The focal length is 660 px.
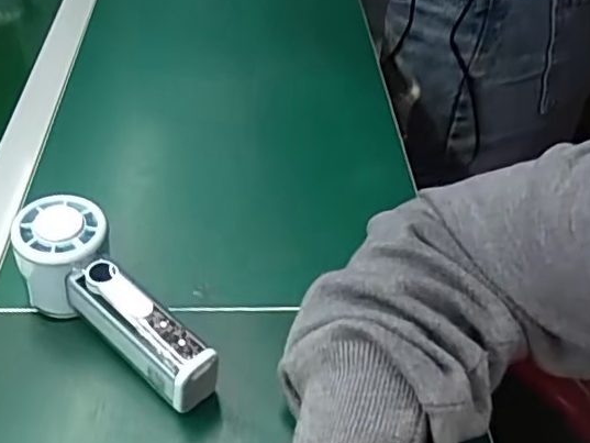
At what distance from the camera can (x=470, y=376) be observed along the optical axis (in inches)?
12.80

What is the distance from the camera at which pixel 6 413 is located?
36.1cm

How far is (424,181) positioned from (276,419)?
15.49 inches

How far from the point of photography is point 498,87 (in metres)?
0.663

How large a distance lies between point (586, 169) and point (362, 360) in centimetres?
13.0

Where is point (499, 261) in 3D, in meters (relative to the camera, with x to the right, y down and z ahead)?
(0.098, 0.020, 0.349)

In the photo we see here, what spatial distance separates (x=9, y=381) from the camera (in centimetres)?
37.3

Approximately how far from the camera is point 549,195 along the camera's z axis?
0.329 meters

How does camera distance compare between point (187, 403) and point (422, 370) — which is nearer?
point (422, 370)

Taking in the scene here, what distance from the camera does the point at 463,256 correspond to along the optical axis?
0.359m

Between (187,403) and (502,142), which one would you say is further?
(502,142)

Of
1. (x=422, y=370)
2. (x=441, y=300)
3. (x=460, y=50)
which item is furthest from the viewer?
(x=460, y=50)

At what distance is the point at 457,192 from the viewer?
0.381m

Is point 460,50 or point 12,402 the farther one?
point 460,50

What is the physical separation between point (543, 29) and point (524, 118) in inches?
3.32

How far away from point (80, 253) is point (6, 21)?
0.718 meters

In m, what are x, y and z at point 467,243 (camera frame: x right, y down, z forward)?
(0.085, 0.012, 0.359)

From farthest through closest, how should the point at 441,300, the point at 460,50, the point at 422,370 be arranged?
the point at 460,50 > the point at 441,300 > the point at 422,370

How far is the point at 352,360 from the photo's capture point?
321mm

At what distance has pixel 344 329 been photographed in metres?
0.328

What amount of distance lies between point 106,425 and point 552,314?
0.237m

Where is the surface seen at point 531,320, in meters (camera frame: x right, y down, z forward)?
(0.115, 0.050, 0.353)

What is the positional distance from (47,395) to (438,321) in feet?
0.728
